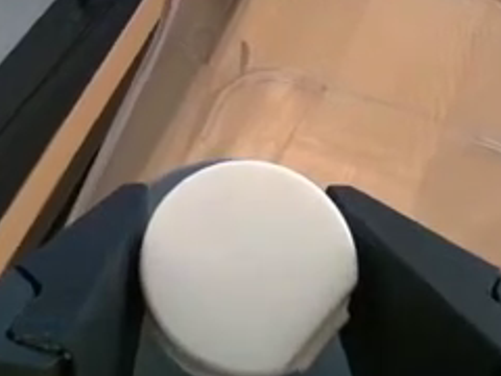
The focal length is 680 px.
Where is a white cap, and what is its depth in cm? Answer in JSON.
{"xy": [251, 268], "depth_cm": 8.7}
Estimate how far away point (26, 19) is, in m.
1.315
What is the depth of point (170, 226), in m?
0.090
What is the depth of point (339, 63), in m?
0.284
